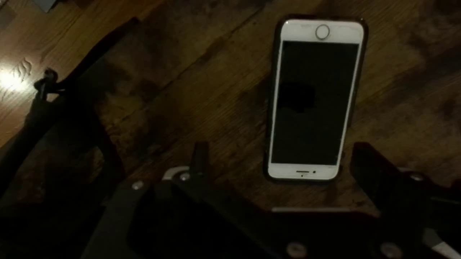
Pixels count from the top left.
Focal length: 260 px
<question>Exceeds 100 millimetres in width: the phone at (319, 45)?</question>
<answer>no</answer>
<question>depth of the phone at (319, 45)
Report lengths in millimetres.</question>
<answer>206</answer>
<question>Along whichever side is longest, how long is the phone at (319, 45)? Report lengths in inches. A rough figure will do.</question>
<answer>5</answer>
